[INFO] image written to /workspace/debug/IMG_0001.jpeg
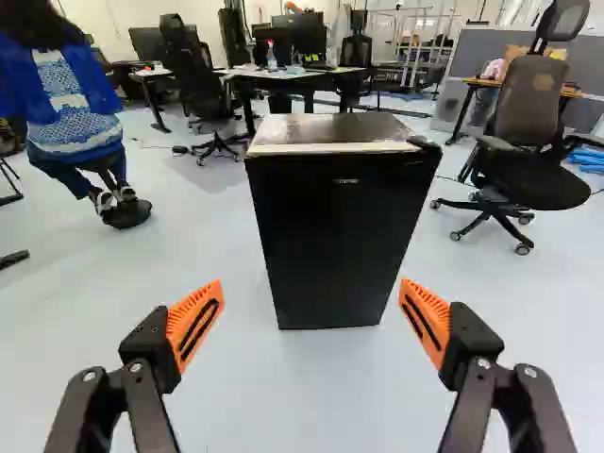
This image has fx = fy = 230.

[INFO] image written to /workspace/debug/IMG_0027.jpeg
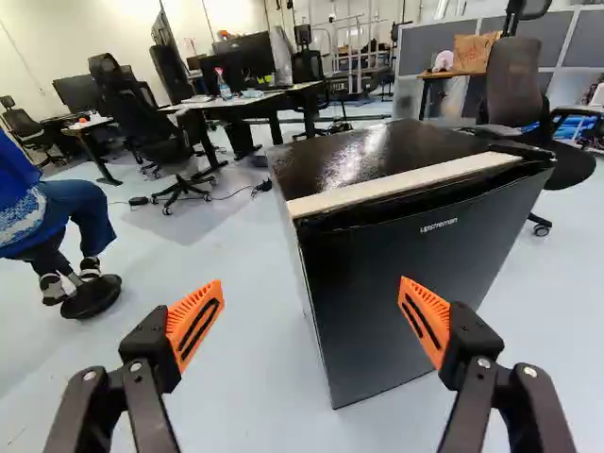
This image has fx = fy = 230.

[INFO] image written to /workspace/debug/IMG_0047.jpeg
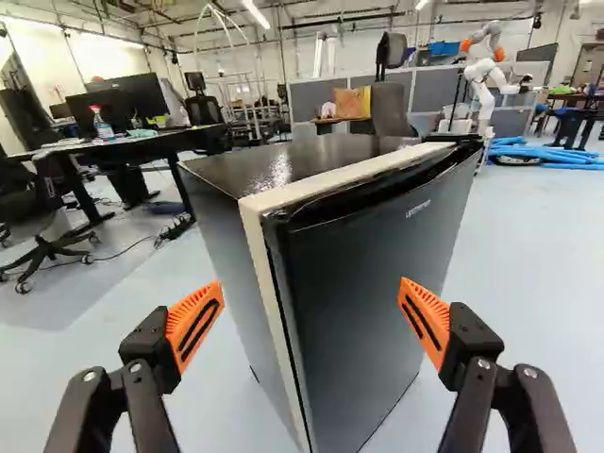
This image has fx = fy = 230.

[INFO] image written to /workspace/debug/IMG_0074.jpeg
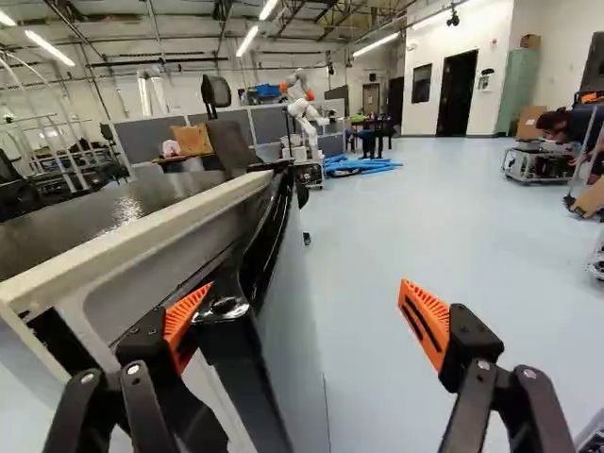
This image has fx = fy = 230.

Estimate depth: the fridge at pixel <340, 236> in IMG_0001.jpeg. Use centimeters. The depth of the fridge at pixel <340, 236> in IMG_0001.jpeg is 66.6 centimeters.
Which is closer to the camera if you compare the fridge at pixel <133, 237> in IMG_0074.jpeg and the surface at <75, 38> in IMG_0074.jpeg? For the fridge at pixel <133, 237> in IMG_0074.jpeg versus the surface at <75, 38> in IMG_0074.jpeg, closer to the camera is the fridge at pixel <133, 237> in IMG_0074.jpeg.
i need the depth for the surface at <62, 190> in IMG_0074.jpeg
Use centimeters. Measured from the camera, the surface at <62, 190> in IMG_0074.jpeg is 388.7 centimeters away.
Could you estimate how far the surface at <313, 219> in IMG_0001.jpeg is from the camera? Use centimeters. The camera's distance to the surface at <313, 219> in IMG_0001.jpeg comes out to 62.3 centimeters.
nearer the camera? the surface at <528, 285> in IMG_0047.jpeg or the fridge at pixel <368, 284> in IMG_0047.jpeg Comparing the surface at <528, 285> in IMG_0047.jpeg and the fridge at pixel <368, 284> in IMG_0047.jpeg, the smaller distance from the camera belongs to the fridge at pixel <368, 284> in IMG_0047.jpeg.
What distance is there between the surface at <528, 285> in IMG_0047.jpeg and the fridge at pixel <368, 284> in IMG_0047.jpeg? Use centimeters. The surface at <528, 285> in IMG_0047.jpeg and the fridge at pixel <368, 284> in IMG_0047.jpeg are 132.1 centimeters apart.
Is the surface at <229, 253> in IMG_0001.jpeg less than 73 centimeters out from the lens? No.
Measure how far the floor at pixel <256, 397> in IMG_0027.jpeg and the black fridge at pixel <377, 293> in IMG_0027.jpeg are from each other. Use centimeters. The black fridge at pixel <377, 293> in IMG_0027.jpeg lies at a distance from the floor at pixel <256, 397> in IMG_0027.jpeg of about 71.8 centimeters.
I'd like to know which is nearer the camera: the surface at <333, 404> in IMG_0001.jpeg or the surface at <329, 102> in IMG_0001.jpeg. Out of the surface at <333, 404> in IMG_0001.jpeg and the surface at <329, 102> in IMG_0001.jpeg, closest to the camera is the surface at <333, 404> in IMG_0001.jpeg.
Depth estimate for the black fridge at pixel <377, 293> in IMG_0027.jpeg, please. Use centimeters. The black fridge at pixel <377, 293> in IMG_0027.jpeg is at a depth of 43.9 centimeters.
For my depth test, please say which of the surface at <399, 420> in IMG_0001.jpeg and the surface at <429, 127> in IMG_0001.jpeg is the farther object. In terms of distance to the camera, between the surface at <399, 420> in IMG_0001.jpeg and the surface at <429, 127> in IMG_0001.jpeg the larger belongs to the surface at <429, 127> in IMG_0001.jpeg.
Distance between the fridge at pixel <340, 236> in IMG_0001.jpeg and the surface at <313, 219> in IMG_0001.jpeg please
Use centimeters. The segment joining the fridge at pixel <340, 236> in IMG_0001.jpeg and the surface at <313, 219> in IMG_0001.jpeg has a length of 10.1 centimeters.
